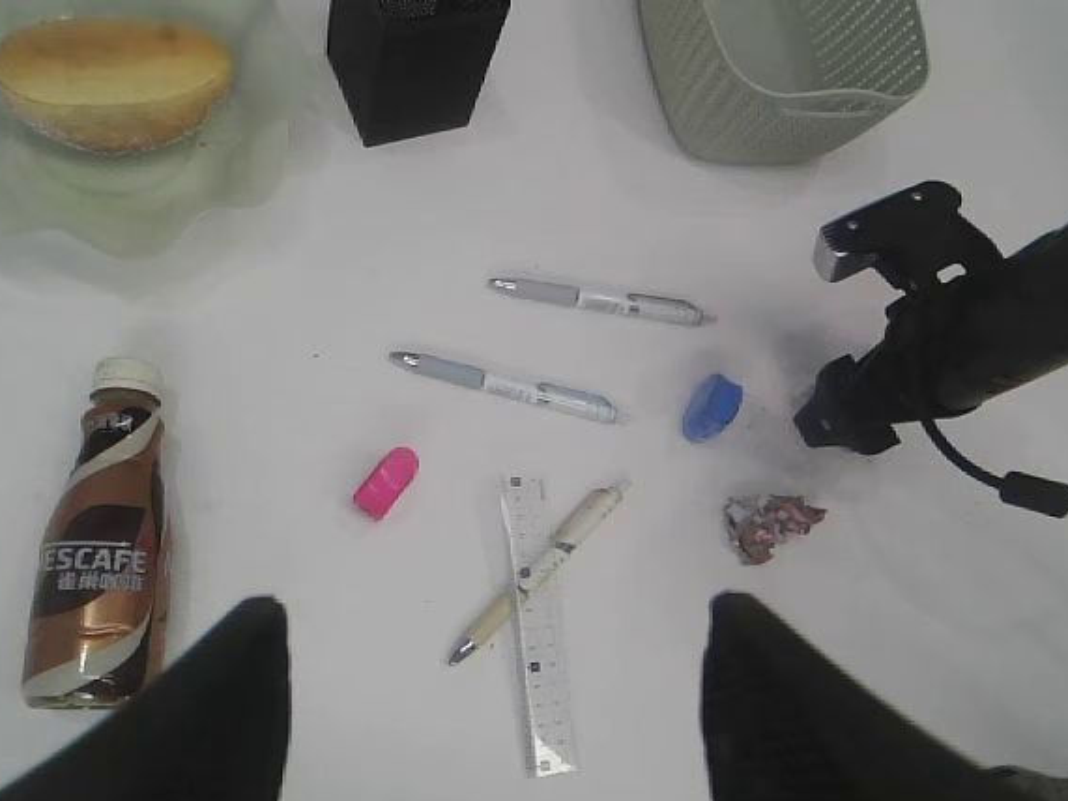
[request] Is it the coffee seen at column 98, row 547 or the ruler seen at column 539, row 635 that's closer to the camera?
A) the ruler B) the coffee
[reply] B)
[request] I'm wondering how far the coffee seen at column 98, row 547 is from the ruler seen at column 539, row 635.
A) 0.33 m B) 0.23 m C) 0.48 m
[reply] B)
